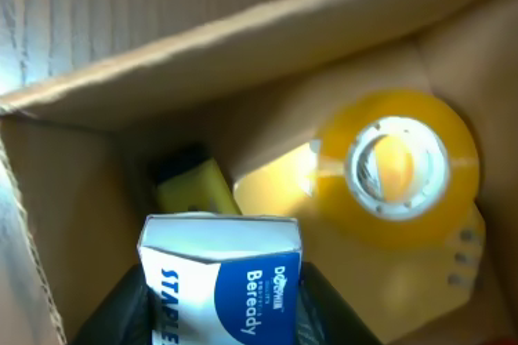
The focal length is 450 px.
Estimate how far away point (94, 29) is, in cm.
18.1
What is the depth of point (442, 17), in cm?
15.6
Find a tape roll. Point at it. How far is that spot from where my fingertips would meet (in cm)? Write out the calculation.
Where the fingertips would meet: at (215, 299), depth ≈ 9.5 cm
Tape roll: at (397, 196), depth ≈ 15.5 cm
Ahead = object depth - fingertip depth = 15.5 - 9.5 = 6.0 cm
Right of the fingertips ≈ 6.3 cm
Down from the fingertips ≈ -1.3 cm
Straight-line distance = √(ahead² + right² + down²) = √(6.0² + 6.3² + (-1.3)²) = 8.8 cm
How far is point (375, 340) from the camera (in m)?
0.065
